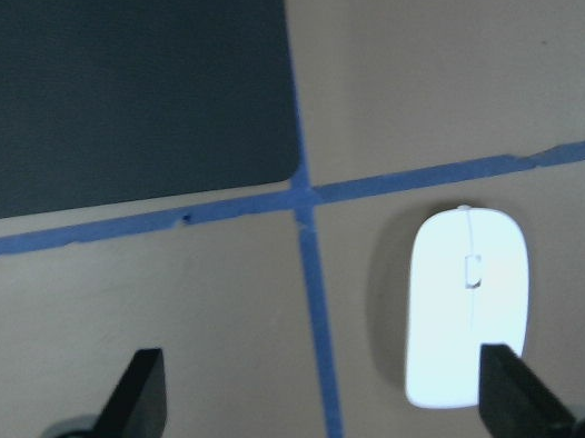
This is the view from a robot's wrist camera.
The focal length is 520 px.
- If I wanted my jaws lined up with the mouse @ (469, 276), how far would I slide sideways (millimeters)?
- Right: 78 mm.
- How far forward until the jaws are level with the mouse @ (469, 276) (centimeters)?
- 9 cm.
